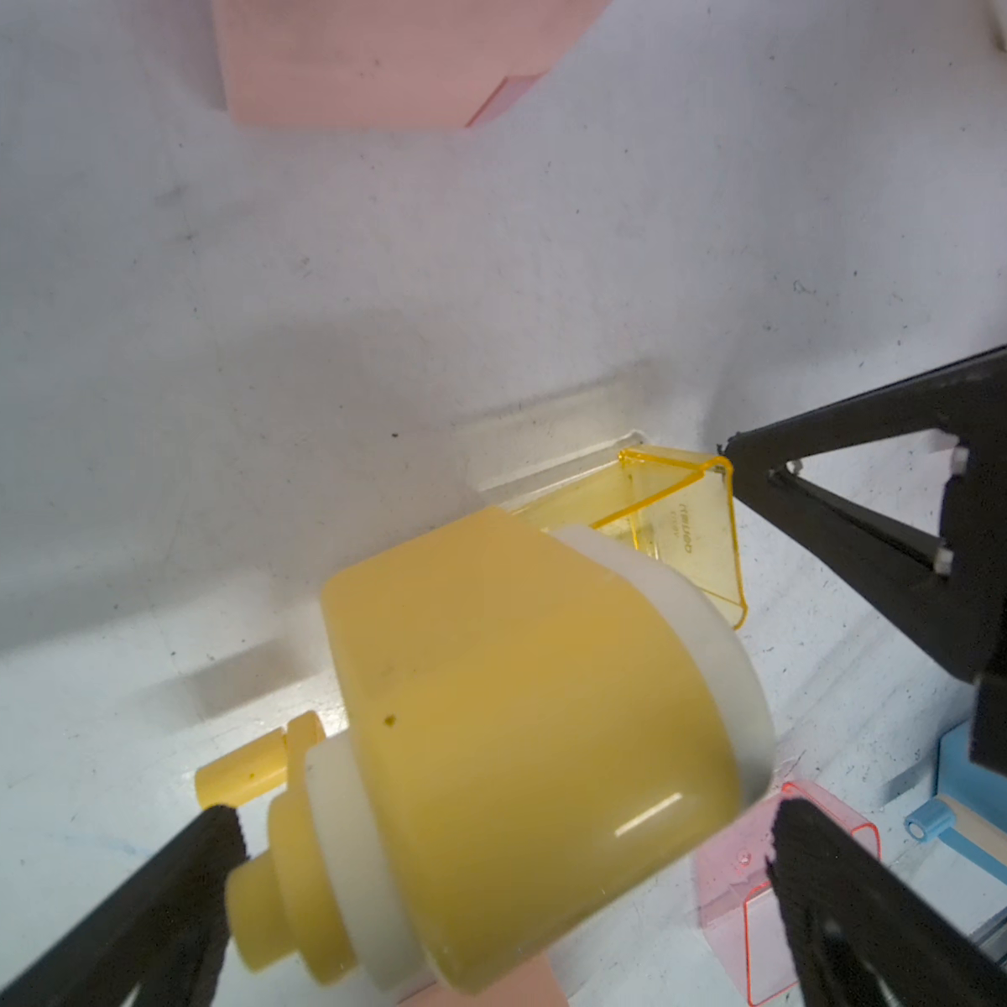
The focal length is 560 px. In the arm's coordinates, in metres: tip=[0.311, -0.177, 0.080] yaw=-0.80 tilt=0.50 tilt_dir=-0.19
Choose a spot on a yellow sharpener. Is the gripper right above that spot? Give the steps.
Yellow sharpener: at (523, 750)
Going straight down, the gripper lands at: (477, 823)
Gap right in the picture ~ -0.001 m
Gap up in the picture ~ 0.022 m
Picture right, in the arm's axes = (cos(yaw), sin(yaw)) = (cos(-0.80), sin(-0.80)) = (0.697, -0.717)
Picture up, in the arm's axes = (-sin(yaw), cos(yaw)) = (0.717, 0.697)
Move = gap right * picture right + gap up * picture up = -0.001 * (0.697, -0.717) + 0.022 * (0.717, 0.697) = (0.015, 0.016) m
New position = tip + move = (0.311, -0.177) + (0.015, 0.016) = (0.326, -0.161) m
Distance to move = sqrt(0.015**2 + 0.016**2) = 0.022 m
Lined up (within 0.02 m)? 0.022 >= 0.02, so no
